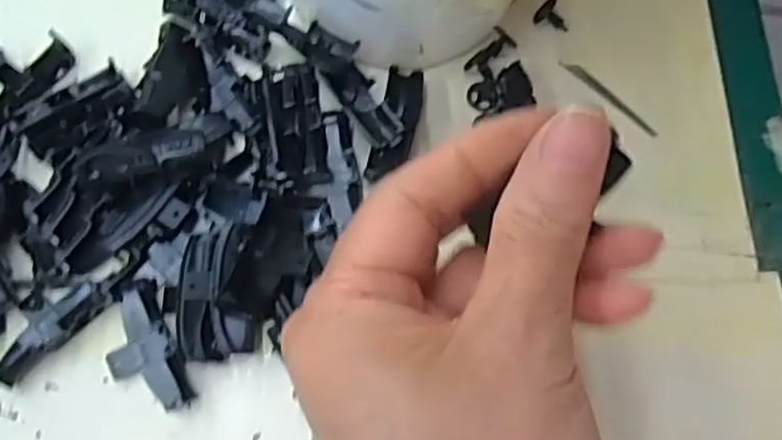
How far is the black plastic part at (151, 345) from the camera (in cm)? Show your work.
Endpoints: (132, 281), (177, 408)
Physical span ≈ 4.3 cm
Apparent span = √((177 − 132)² + (408 − 281)²) = 135 px
Focal length ≈ 740 px
Distance from the camera = focal length × physical span / apparent span = 740 × 4.3 / 135 = 23.6 cm
